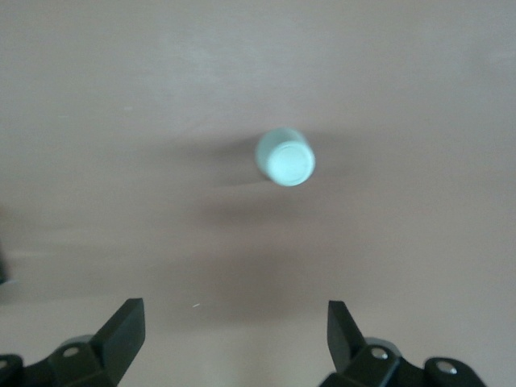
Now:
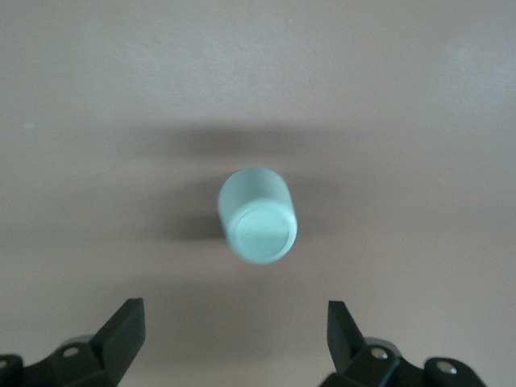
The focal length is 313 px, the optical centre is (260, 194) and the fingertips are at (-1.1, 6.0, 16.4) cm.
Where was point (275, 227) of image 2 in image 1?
[298, 158]
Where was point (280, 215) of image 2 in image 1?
[301, 151]
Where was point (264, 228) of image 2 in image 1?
[290, 159]
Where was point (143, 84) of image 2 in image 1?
[201, 73]
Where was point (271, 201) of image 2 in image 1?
[294, 142]
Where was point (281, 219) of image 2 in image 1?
[302, 153]
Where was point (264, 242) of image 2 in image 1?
[290, 169]
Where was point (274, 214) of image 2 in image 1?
[297, 150]
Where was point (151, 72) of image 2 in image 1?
[206, 64]
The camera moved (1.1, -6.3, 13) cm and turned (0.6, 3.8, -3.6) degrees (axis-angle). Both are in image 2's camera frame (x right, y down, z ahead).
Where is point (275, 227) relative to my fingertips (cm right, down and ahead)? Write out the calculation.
Match in image 1: (298, 158)
Lens distortion: small
With the camera's turn undone = (298, 158) rotated by (-0.6, -3.8, 3.6) degrees = (279, 163)
Parallax in y = 163 - 227 = -64 px
Pixels from centre = 163 - 194 = -31 px
Depth = (focal length * move down - pixels from centre * move ahead) / parallax = (313 * (-6.3) - (-31) * 13) / (-64) = (-1971.9 - (-403)) / (-64) = -1568.9 / (-64) = 24.5 cm
Right of the camera = (x - centre x) * depth / focal length = (275 - 260) * 24.5 / 313 = 1.2 cm
Down from the camera = (y - centre y) * depth / focal length = (227 - 194) * 24.5 / 313 = 2.6 cm
Offset = (right, down, depth) - fingertips = (1.2, 2.6, 24.5) - (-1.1, 6.0, 16.4) = (2.3, -3.4, 8.1) cm
Between the fingers? no
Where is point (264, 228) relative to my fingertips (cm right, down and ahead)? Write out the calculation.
Match in image 1: (290, 159)
Lens distortion: small
With the camera's turn undone = (290, 159) rotated by (-0.6, -3.8, 3.6) degrees = (271, 164)
Parallax in y = 164 - 228 = -64 px
Pixels from centre = 164 - 194 = -30 px
Depth = (focal length * move down - pixels from centre * move ahead) / parallax = (313 * (-6.3) - (-30) * 13) / (-64) = (-1971.9 - (-390)) / (-64) = -1581.9 / (-64) = 24.7 cm
Right of the camera = (x - centre x) * depth / focal length = (264 - 260) * 24.7 / 313 = 0.3 cm
Down from the camera = (y - centre y) * depth / focal length = (228 - 194) * 24.7 / 313 = 2.7 cm
Offset = (right, down, depth) - fingertips = (0.3, 2.7, 24.7) - (-1.1, 6.0, 16.4) = (1.4, -3.3, 8.3) cm
Between the fingers? no
